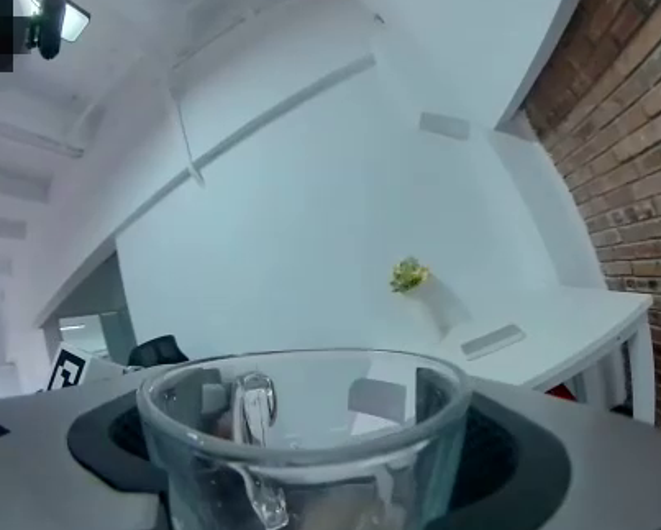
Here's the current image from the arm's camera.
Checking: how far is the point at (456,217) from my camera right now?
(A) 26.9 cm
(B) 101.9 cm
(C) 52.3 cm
B
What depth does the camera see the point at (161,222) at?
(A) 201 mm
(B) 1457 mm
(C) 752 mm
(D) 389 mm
B
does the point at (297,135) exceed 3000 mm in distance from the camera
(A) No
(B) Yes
A
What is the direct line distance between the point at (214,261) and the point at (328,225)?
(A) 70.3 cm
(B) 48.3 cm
A
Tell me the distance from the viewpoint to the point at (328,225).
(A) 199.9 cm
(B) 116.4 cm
B
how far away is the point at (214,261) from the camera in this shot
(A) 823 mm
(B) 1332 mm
B
